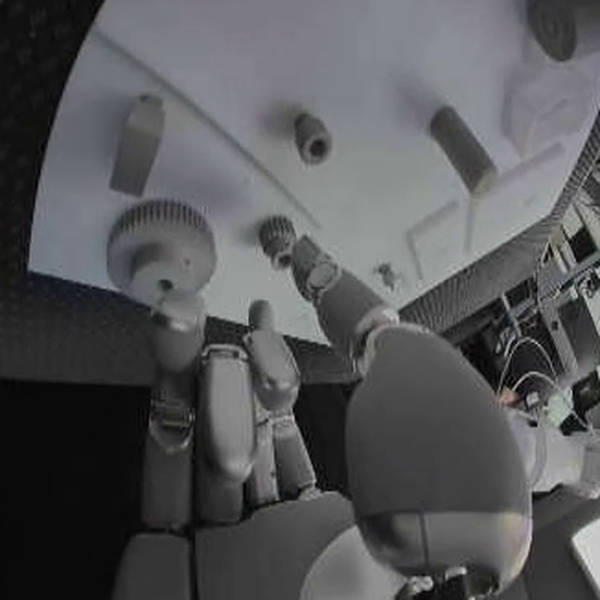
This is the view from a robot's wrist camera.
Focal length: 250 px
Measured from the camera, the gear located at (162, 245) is 0.114 m away.
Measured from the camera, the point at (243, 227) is 0.147 m away.
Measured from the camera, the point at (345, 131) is 0.105 m away.
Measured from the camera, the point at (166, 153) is 0.096 m away.
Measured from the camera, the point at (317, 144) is 0.093 m away.
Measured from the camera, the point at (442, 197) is 0.172 m away.
